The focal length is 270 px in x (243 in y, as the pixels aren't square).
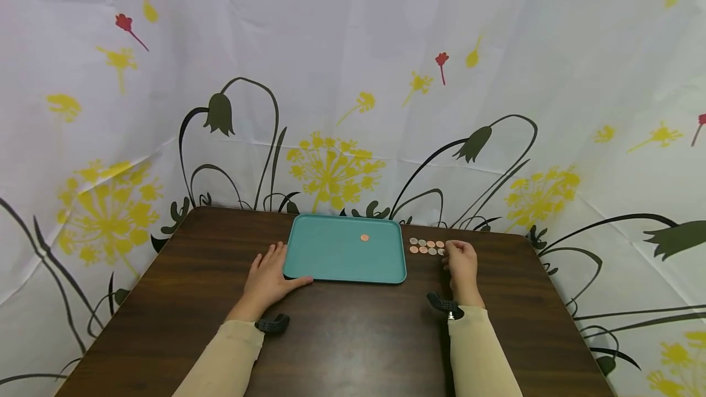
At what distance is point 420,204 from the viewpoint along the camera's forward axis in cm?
79.9

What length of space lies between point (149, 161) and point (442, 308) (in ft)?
2.338

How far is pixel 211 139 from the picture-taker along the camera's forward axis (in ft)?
2.139

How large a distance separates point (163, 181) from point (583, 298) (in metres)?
1.063

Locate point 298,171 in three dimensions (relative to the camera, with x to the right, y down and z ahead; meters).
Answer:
(-0.174, -0.082, 0.712)

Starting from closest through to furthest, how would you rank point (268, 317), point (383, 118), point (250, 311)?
point (250, 311)
point (268, 317)
point (383, 118)

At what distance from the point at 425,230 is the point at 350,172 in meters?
0.319

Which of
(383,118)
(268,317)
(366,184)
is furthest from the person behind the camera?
(366,184)

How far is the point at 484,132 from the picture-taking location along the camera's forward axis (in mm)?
648

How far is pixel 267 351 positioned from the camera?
52.1 centimetres

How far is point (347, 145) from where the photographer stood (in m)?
0.652

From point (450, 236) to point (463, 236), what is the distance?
0.045m

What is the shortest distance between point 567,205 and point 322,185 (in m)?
0.681

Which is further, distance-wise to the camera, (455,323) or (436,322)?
(436,322)

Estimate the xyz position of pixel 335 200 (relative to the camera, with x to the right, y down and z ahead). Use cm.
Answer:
(-8.4, 0.3, 77.5)

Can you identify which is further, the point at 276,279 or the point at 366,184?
the point at 366,184

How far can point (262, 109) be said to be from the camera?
0.601 m

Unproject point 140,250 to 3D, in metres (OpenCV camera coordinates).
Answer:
(-0.516, 0.130, 0.619)

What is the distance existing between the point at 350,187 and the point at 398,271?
0.901 feet

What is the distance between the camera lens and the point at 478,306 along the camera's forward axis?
54.3cm

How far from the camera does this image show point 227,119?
2.010ft

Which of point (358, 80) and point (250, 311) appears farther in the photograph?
point (358, 80)

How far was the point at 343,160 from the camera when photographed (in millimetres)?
684
